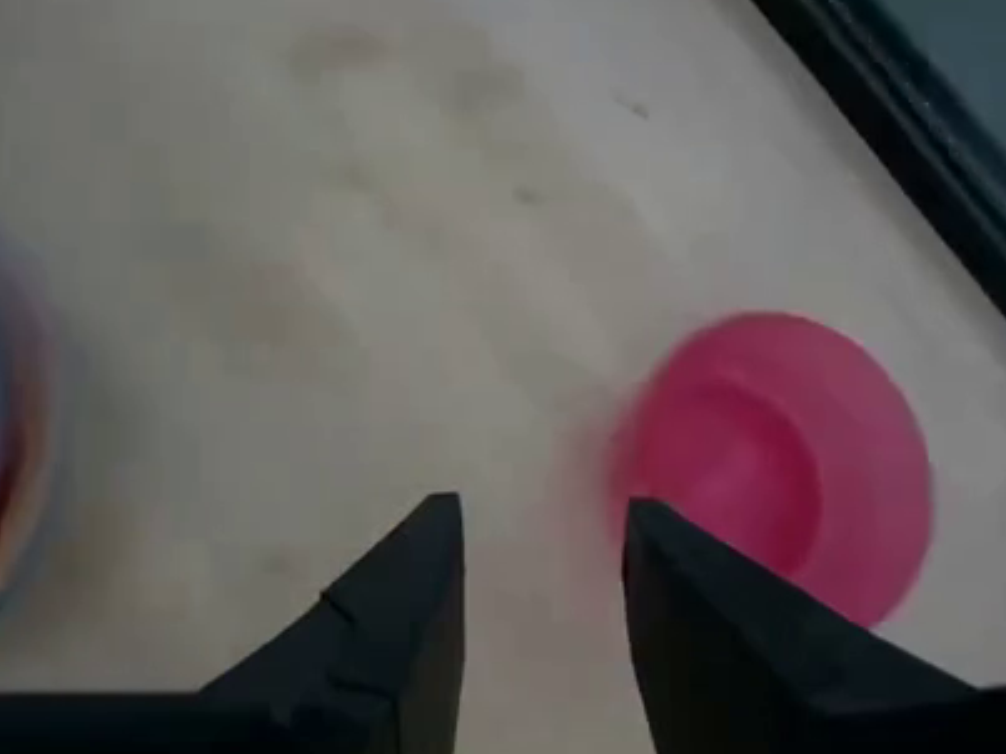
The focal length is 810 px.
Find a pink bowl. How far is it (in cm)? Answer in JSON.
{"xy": [775, 470], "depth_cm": 33.6}
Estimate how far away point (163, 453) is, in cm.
28.5
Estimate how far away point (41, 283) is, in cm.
28.7
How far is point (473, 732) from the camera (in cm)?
28.9
